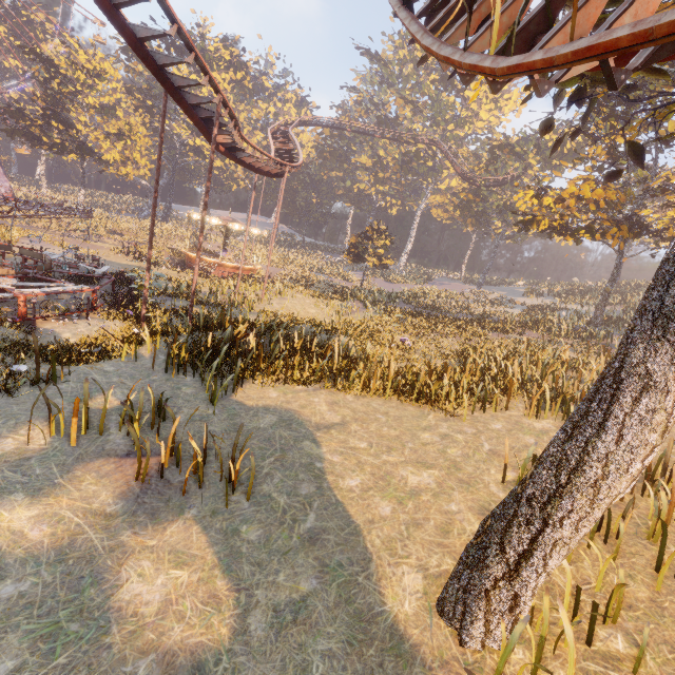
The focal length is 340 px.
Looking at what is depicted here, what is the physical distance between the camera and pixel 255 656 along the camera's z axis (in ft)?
12.3

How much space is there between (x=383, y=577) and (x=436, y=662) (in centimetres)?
112

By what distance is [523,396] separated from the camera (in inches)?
467

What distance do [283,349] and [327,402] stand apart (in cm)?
362

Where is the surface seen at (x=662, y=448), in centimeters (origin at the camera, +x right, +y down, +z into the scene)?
(846, 289, 877)

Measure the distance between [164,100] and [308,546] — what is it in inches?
610

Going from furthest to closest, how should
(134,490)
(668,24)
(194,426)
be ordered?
(194,426) → (134,490) → (668,24)

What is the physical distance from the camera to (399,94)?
183 ft

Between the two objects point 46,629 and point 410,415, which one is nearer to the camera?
point 46,629

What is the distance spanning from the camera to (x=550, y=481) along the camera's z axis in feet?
11.0

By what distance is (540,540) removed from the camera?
11.1ft

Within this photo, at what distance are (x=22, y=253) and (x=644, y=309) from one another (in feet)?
83.2

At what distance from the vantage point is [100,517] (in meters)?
5.08

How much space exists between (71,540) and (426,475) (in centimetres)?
611

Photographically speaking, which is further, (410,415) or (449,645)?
(410,415)

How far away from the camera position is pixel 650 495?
6.84m

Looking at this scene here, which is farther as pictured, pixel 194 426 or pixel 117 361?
pixel 117 361

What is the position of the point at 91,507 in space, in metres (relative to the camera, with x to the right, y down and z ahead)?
(-3.79, 2.62, 5.19)

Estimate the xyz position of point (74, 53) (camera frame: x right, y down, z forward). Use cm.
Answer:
(-2705, -2921, 3469)

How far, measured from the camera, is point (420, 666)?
3.79 meters

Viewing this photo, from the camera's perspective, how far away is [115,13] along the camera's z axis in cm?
895

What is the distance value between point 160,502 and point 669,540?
28.3 feet

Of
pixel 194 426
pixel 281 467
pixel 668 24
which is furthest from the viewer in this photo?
pixel 194 426
